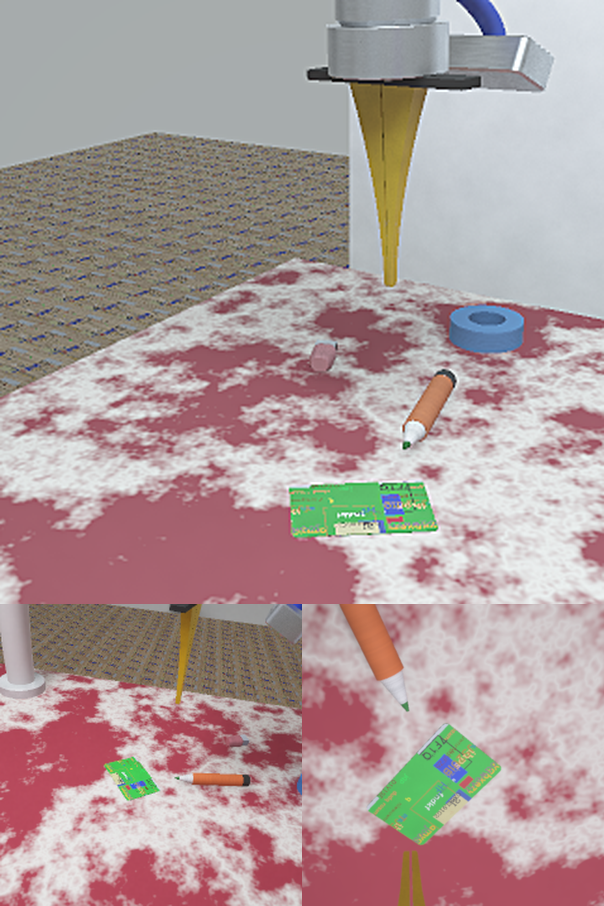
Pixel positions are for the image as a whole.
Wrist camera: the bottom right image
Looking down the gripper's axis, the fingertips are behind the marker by 10.9 cm.
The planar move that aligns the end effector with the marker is 1.7 cm left and 5.2 cm up.
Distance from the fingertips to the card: 13.6 cm.
